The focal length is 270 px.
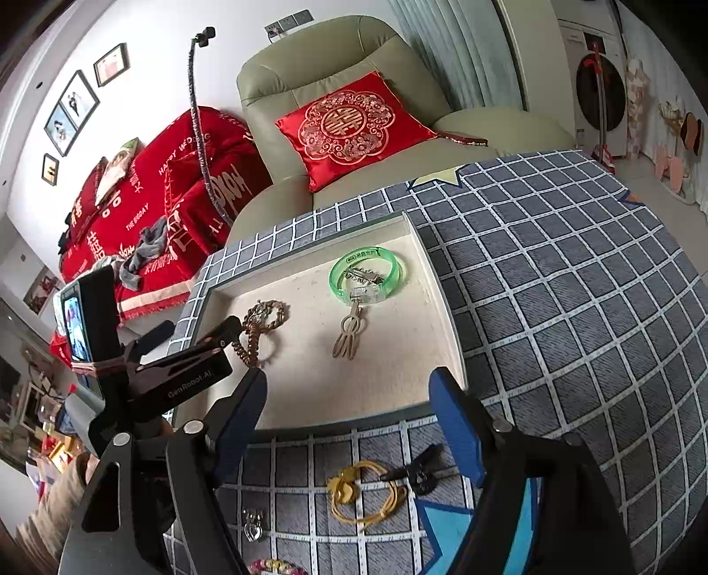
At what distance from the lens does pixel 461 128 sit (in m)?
0.623

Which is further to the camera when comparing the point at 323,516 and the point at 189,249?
the point at 189,249

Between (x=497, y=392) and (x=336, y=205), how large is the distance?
0.357 meters

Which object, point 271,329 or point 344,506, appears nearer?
point 344,506

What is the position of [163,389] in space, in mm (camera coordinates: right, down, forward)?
(-116, 56, 138)

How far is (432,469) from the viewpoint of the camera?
0.156 metres

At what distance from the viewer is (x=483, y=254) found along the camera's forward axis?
25.0cm

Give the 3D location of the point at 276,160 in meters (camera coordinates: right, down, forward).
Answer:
(-0.272, -0.552, 0.934)

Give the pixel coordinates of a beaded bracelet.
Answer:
[275, 566]

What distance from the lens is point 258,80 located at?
0.772m

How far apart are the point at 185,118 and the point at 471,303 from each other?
5.306 feet

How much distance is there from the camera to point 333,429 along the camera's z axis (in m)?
0.195

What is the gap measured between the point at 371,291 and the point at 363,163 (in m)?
0.586

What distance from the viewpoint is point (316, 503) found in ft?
0.552

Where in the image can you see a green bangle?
(393, 281)

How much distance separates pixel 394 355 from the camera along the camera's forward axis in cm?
22.3

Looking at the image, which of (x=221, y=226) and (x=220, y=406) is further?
(x=221, y=226)

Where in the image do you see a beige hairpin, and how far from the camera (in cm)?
(348, 336), 24.9 cm

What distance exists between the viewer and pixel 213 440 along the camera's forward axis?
68 mm

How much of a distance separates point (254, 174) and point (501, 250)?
123.6 centimetres

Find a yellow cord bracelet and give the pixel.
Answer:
(363, 491)

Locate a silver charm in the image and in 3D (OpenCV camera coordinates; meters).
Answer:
[252, 527], at (-0.082, 0.197, 0.167)

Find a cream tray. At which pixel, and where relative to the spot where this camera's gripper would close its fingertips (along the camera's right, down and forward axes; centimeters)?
(410, 324), offset (5.5, -1.7, 10.5)
